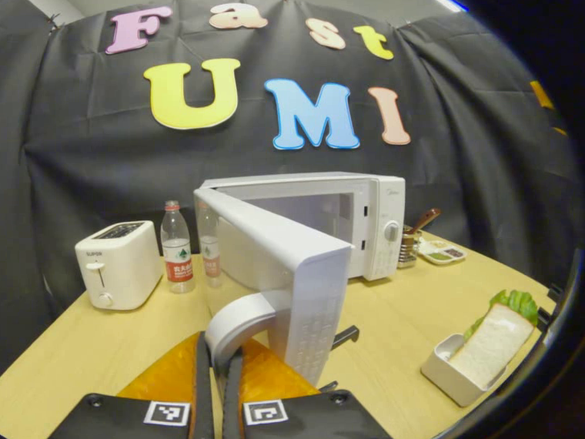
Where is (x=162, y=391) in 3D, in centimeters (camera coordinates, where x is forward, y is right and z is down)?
(6.5, -4.4, 7.9)

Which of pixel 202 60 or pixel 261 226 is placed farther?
pixel 202 60

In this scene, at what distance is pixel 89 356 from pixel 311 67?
1.232 metres

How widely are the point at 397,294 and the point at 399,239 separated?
142mm

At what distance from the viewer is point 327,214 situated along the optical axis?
0.629 m

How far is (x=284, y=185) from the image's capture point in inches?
17.49

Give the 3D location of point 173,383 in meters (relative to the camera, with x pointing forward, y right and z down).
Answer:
(0.072, -0.043, 0.079)

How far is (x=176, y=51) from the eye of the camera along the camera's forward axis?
0.657m

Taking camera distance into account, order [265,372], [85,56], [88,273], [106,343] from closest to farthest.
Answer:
[265,372], [106,343], [88,273], [85,56]

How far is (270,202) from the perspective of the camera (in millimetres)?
554

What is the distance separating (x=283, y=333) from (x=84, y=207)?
0.830 meters

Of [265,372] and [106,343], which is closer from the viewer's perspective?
[265,372]

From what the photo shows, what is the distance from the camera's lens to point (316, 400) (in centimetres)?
6.9

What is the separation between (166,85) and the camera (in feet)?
2.152

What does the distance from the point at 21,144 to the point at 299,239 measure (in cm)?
98.9

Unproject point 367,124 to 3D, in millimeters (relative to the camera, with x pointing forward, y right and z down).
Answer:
(954, 348, -446)

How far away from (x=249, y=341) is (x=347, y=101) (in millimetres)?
1048

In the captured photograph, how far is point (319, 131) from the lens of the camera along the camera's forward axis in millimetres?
879

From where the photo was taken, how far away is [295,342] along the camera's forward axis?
0.125 m

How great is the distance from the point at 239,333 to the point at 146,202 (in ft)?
2.396

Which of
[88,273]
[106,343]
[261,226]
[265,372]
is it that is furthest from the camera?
[88,273]

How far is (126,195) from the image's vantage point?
653mm

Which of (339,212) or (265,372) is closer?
(265,372)
